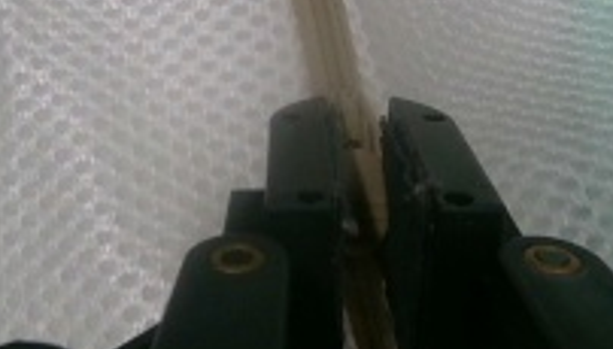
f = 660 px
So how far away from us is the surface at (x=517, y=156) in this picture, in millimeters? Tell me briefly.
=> That's 128 mm.
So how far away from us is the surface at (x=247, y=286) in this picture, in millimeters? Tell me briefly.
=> That's 67 mm.
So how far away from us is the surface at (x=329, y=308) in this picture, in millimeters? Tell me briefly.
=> That's 78 mm.
